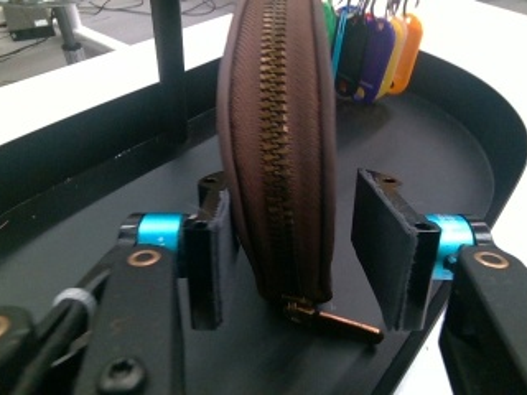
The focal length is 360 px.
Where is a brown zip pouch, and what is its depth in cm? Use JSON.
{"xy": [279, 148], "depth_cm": 8.2}
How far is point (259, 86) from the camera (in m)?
0.08
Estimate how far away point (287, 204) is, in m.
0.09
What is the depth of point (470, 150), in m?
0.20
